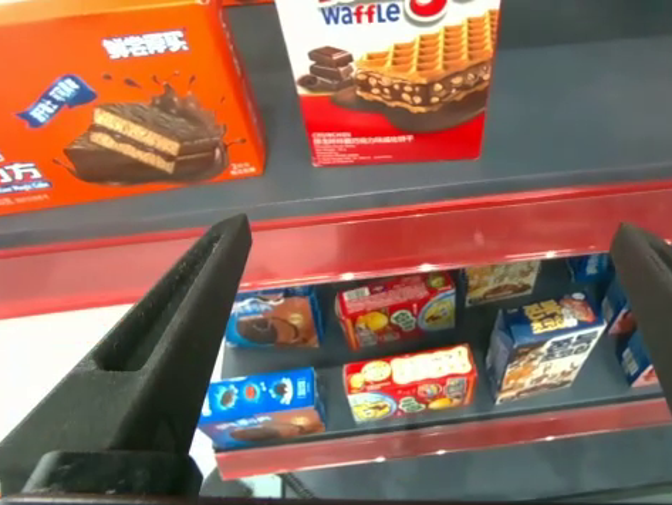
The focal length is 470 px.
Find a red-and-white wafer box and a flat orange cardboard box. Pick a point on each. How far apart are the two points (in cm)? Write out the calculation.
Red-and-white wafer box: pixel (394, 71), depth ≈ 22.1 cm
Flat orange cardboard box: pixel (81, 105), depth ≈ 21.6 cm
Gap across the image ≈ 14.7 cm
Depth gap = 22.1 − 21.6 = 0.5 cm
Distance = √(gap across the image² + depth gap²) = √(14.7² + 0.5²) = 14.7 cm
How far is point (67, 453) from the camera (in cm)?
6.3
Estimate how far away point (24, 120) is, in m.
0.217
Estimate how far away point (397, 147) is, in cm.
25.7
